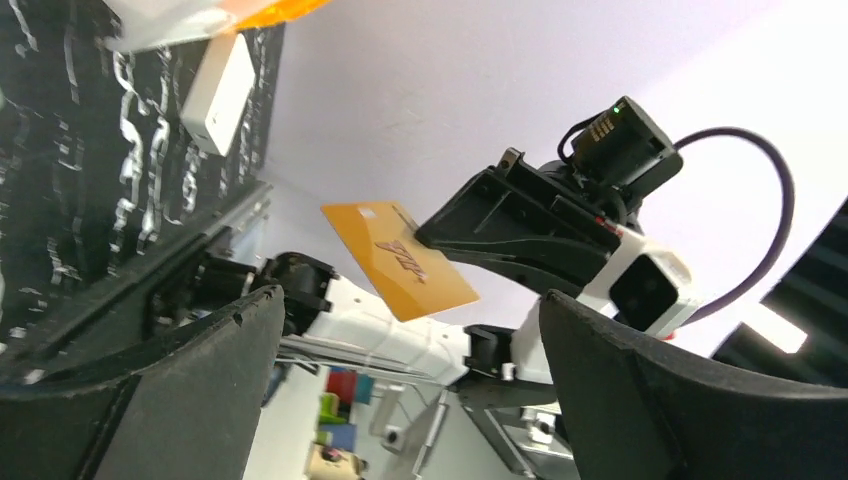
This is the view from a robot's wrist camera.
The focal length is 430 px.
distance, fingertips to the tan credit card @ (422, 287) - 7cm
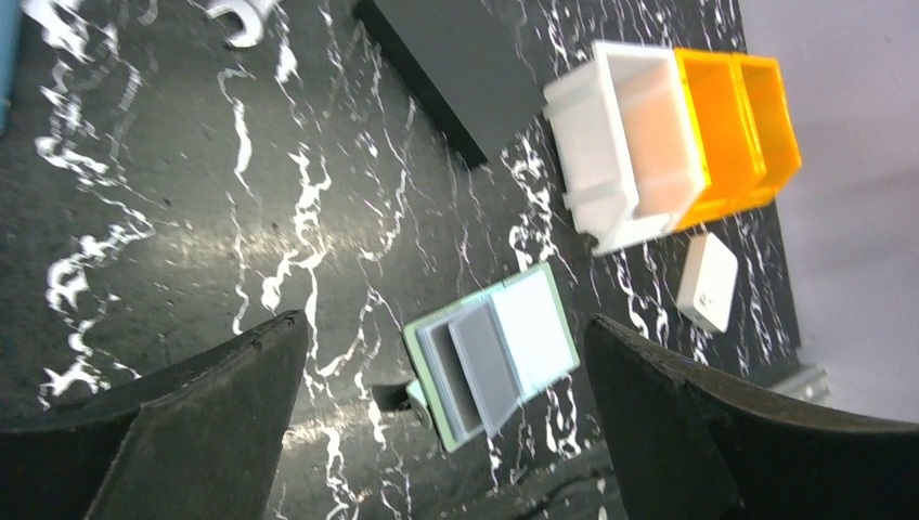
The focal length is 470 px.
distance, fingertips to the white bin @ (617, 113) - 32cm
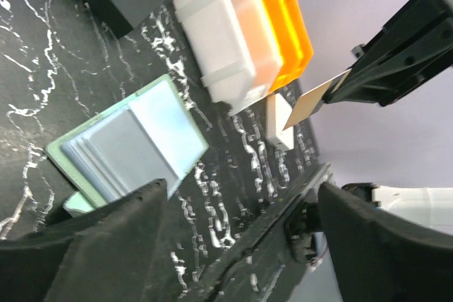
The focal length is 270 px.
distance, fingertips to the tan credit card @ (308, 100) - 16cm
